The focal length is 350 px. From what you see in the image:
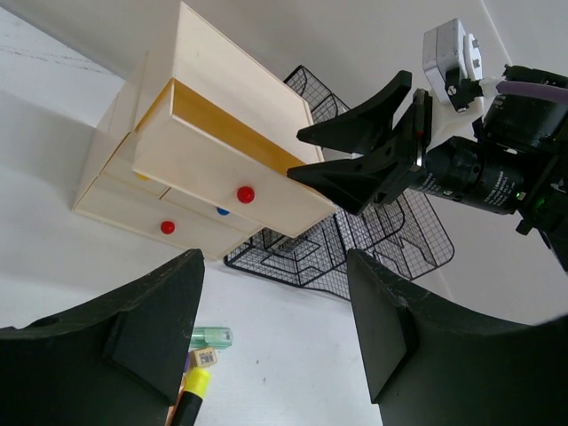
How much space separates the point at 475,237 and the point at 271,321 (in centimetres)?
62.7

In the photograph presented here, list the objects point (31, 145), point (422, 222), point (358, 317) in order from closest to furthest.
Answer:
point (358, 317), point (31, 145), point (422, 222)

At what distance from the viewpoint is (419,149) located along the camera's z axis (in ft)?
0.847

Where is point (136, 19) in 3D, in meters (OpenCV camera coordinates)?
(-0.257, -0.340, 0.588)

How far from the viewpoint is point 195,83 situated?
1.102 ft

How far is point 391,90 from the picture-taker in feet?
0.949

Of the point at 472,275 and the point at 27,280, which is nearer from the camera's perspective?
the point at 27,280

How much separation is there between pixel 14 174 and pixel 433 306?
0.487m

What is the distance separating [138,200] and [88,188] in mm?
56

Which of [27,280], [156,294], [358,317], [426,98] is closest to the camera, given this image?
[156,294]

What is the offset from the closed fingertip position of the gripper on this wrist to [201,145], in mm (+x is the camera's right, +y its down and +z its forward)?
(-70, -81, 163)

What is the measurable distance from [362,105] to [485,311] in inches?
29.19

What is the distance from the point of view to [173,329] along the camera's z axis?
0.111 m

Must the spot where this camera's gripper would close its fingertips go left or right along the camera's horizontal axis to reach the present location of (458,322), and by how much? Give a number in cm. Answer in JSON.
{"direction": "right", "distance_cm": 4.0}

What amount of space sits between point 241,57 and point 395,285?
437 millimetres

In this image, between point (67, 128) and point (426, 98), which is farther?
point (67, 128)

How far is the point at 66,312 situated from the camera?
0.273 ft

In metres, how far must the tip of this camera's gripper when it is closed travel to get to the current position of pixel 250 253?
0.496

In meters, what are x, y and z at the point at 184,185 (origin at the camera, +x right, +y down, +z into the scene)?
(-0.103, -0.032, 0.349)

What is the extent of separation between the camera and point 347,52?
695mm

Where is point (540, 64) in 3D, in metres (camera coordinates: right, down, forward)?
(0.585, -0.354, 0.792)

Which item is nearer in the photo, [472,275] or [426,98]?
[426,98]

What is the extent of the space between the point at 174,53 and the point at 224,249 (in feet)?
0.982

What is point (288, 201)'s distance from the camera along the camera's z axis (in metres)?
0.397

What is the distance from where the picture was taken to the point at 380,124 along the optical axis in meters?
0.317

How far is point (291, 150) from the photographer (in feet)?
1.361

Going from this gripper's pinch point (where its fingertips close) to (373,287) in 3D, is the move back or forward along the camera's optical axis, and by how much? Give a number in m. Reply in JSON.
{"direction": "back", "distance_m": 0.045}
